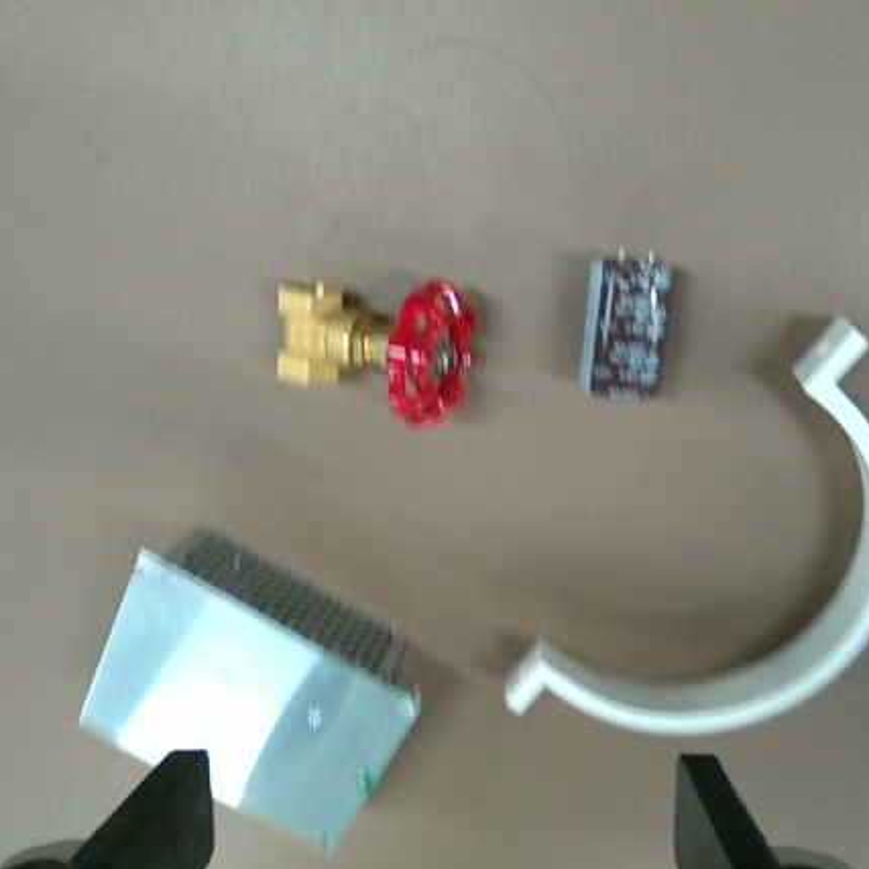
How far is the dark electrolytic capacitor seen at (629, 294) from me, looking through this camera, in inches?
About 10.4 inches.

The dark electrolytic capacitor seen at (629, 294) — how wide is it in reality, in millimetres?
About 26 millimetres.

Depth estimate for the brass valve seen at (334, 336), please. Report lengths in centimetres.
About 28.6 centimetres.

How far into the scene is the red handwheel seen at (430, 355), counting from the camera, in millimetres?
About 267 millimetres.

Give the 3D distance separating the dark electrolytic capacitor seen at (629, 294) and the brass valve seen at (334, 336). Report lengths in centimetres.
About 10.6 centimetres.

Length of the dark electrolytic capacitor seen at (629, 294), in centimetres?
About 4.8 centimetres.

